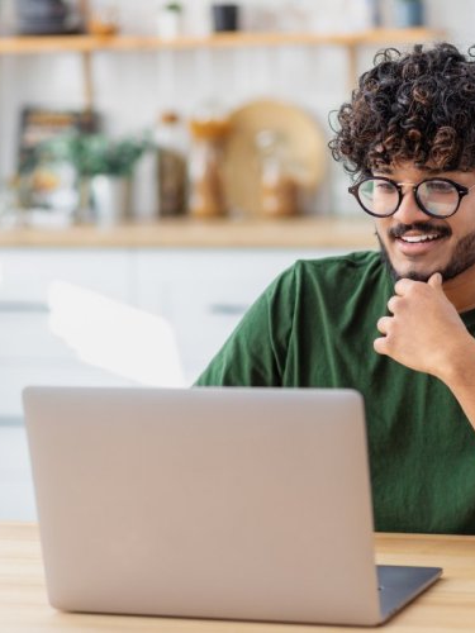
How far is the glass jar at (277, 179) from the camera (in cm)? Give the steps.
Endpoints: (273, 131), (280, 218)
Physical size ≈ 23.4 cm
Size in the image = √((280 - 273)² + (218 - 131)²) = 87 px
Focal length ≈ 1490 px
Distance = focal length · physical size / size in the image = 1490 · 23.4 / 87 = 400.8 cm
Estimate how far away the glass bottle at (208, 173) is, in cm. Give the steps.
Endpoints: (208, 118), (207, 218)
Physical size ≈ 27.3 cm
Size in the image = √((208 - 207)² + (218 - 118)²) = 100 px
Distance = focal length · physical size / size in the image = 1490 · 27.3 / 100 = 406.8 cm
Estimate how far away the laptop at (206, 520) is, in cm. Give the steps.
Endpoints: (43, 565), (441, 570)
Physical size ≈ 34.7 cm
Size in the image = √((441 - 43)² + (570 - 565)²) = 398 px
Distance = focal length · physical size / size in the image = 1490 · 34.7 / 398 = 129.9 cm
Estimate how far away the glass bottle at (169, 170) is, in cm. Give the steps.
Endpoints: (169, 110), (176, 216)
Physical size ≈ 29.7 cm
Size in the image = √((176 - 169)² + (216 - 110)²) = 106 px
Distance = focal length · physical size / size in the image = 1490 · 29.7 / 106 = 417.5 cm
